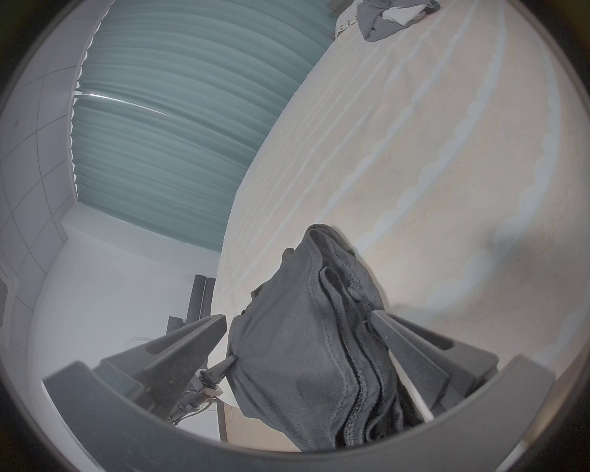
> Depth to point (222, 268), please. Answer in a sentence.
Looking through the camera, point (222, 268) is about 71.1 centimetres away.
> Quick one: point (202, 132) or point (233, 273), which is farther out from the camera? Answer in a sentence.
Between point (233, 273) and point (202, 132), the one lying at greater depth is point (202, 132).
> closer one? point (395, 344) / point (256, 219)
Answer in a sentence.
Checking point (395, 344) against point (256, 219), the one with less depth is point (395, 344).
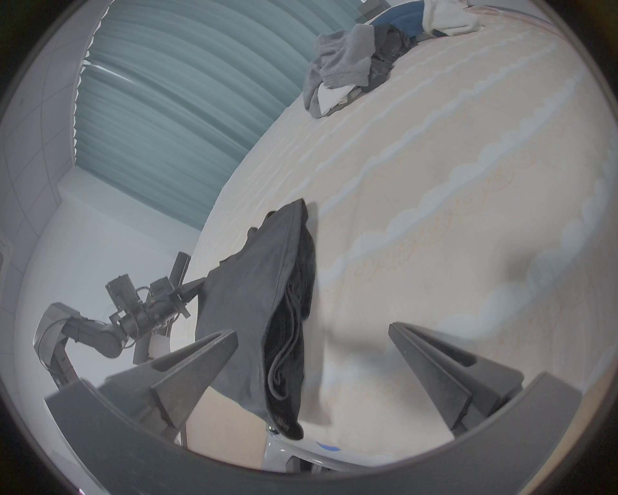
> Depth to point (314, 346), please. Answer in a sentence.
Looking through the camera, point (314, 346) is about 11.6 centimetres away.
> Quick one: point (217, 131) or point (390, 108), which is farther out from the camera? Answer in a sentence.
Between point (390, 108) and point (217, 131), the one lying at greater depth is point (217, 131).
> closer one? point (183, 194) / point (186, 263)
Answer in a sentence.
Checking point (183, 194) against point (186, 263), the one with less depth is point (183, 194).
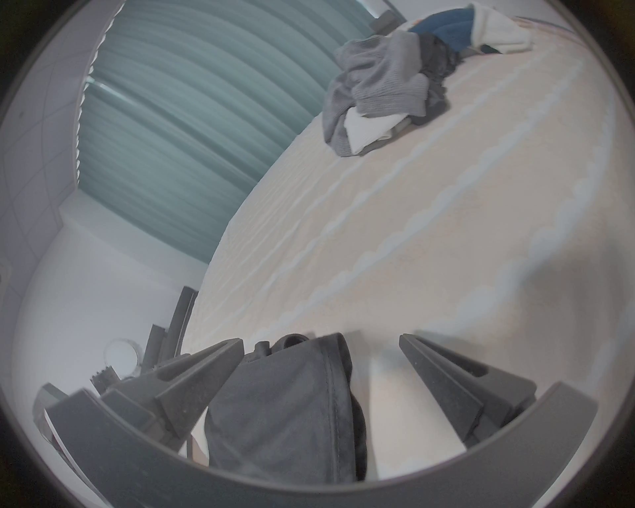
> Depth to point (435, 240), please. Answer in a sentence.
Looking through the camera, point (435, 240) is about 10.6 centimetres away.
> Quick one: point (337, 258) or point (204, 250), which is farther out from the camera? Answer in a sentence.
Between point (204, 250) and point (337, 258), the one lying at greater depth is point (204, 250).
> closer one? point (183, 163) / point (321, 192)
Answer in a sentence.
Checking point (183, 163) against point (321, 192), the one with less depth is point (321, 192).
